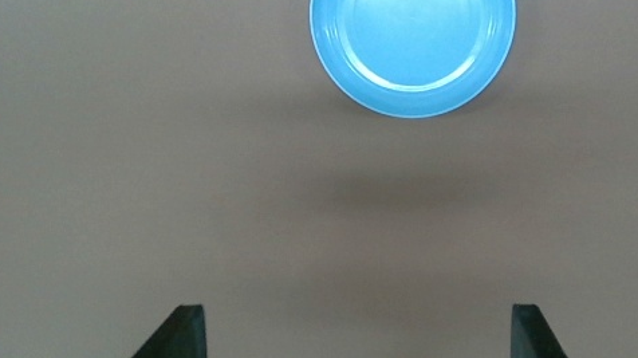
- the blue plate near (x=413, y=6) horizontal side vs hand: Right
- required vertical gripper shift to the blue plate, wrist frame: Up 0.143 m
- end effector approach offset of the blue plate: 0.364 m
